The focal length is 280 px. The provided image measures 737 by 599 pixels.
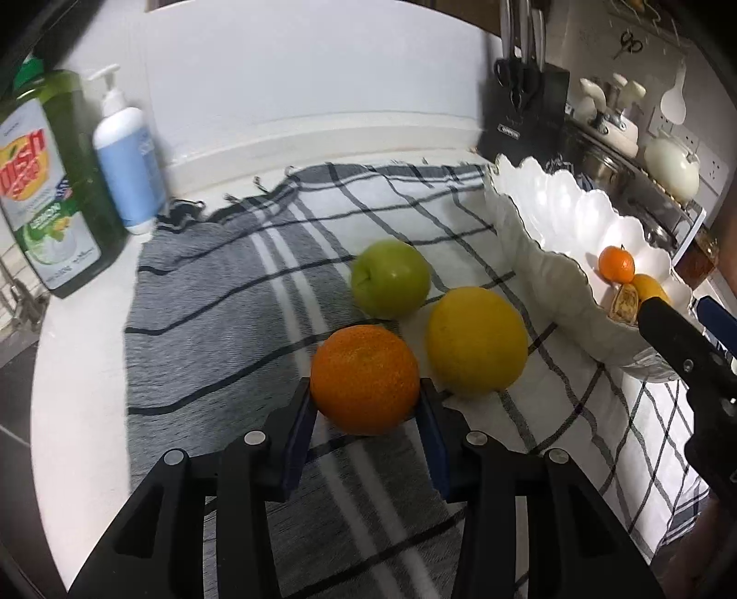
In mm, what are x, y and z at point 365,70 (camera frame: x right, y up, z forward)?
(0, 319, 272)

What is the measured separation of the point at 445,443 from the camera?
7.4 centimetres

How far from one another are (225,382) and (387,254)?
4.61 inches

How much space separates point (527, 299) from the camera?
0.207 metres

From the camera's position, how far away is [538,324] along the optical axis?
0.627ft

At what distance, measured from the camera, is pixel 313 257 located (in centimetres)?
21.3

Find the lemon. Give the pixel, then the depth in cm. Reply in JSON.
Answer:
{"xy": [477, 341], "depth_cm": 12.3}

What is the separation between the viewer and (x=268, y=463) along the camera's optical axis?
0.067 m

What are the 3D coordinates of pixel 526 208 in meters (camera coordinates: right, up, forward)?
(0.178, 0.116, 0.261)

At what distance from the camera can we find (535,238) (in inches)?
10.04

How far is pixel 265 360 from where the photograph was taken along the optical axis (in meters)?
0.156

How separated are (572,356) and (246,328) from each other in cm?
23.6

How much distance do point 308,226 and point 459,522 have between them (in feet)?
0.797

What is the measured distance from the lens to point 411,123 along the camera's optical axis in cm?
35.8

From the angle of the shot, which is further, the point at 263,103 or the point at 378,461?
the point at 263,103

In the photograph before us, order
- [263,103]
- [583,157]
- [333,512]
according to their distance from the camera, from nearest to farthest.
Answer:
[333,512], [263,103], [583,157]

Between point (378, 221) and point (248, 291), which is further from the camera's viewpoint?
point (378, 221)

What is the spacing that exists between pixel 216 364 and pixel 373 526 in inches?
4.85
